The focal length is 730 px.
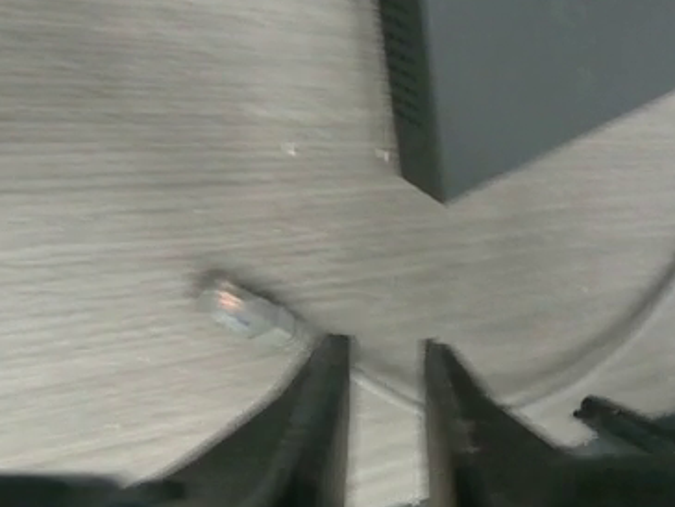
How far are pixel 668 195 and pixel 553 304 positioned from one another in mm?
77

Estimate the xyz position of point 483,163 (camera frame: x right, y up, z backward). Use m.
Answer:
(0.046, 0.028, -0.225)

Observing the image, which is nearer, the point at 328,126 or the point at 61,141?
the point at 61,141

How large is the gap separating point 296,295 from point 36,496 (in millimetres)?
210

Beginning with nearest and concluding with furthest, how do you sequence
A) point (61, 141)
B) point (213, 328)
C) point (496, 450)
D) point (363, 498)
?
point (496, 450)
point (61, 141)
point (213, 328)
point (363, 498)

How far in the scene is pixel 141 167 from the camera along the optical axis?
0.20 metres

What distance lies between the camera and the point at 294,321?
0.821 feet

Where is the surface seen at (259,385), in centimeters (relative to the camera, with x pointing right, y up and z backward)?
(-2.7, -4.6, -25.5)

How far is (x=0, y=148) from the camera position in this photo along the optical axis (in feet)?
0.59

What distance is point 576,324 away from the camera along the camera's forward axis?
1.121 feet

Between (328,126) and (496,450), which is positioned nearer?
(496,450)

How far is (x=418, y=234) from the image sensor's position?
261mm

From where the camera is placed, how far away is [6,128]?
177 mm

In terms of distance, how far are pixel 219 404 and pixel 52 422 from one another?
0.05 meters

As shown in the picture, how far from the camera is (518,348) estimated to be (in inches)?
12.82

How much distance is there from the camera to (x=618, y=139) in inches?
11.58

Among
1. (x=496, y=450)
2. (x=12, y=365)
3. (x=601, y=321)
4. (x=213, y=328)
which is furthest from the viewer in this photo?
(x=601, y=321)

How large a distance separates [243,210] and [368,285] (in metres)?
0.06

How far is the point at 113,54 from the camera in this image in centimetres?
18.1

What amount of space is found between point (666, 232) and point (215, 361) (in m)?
0.23

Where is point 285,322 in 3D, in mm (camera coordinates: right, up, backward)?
(-17, -23, -248)

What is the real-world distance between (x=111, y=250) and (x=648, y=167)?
0.23 m

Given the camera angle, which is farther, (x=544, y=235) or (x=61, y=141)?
(x=544, y=235)
